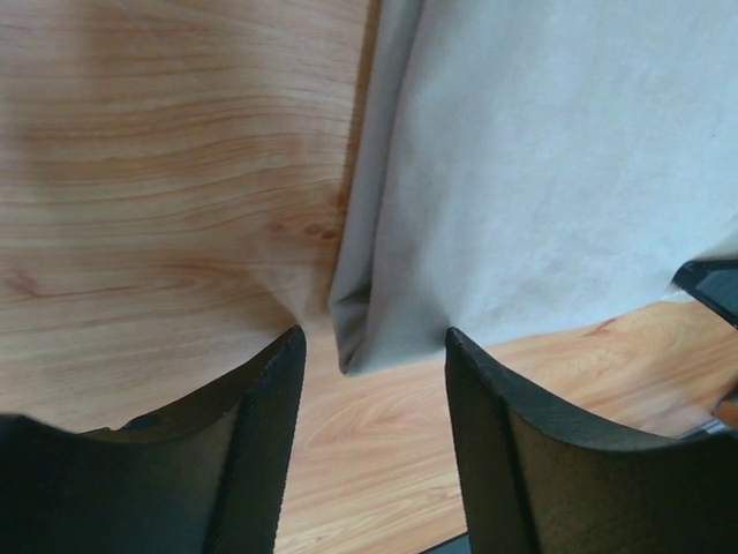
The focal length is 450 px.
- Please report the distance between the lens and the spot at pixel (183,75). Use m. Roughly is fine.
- 0.09 meters or so.
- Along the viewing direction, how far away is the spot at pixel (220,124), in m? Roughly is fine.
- Depth: 0.10 meters.
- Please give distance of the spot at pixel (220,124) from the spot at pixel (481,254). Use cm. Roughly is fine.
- My estimate is 9 centimeters.
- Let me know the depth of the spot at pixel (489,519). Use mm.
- I'd say 87 millimeters.
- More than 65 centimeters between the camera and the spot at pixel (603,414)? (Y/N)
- N.
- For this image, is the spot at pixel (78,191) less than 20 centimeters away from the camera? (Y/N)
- Y.
